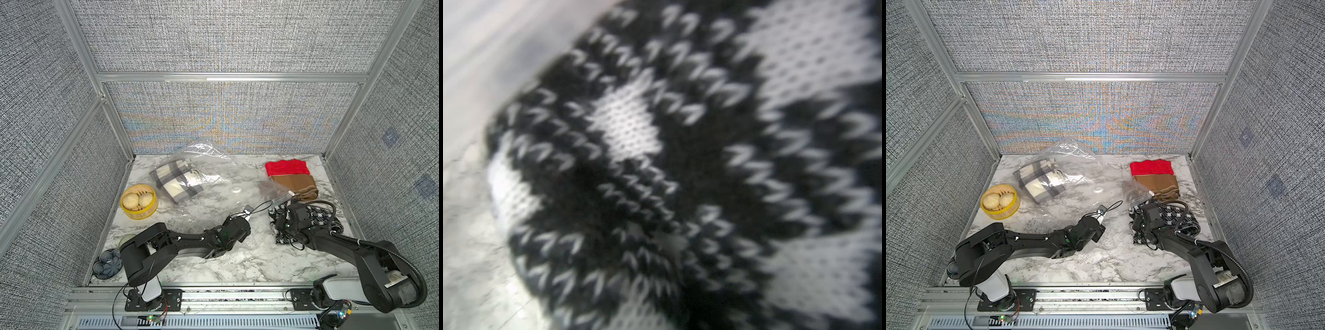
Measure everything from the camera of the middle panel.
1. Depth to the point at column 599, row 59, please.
66 mm
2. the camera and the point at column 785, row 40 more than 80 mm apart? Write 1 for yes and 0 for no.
0
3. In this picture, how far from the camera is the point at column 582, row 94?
68 mm
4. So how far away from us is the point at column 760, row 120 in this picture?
54 mm
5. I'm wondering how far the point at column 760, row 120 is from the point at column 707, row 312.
54 mm
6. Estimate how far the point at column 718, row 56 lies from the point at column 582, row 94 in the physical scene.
40 mm
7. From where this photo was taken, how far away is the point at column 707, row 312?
66 mm
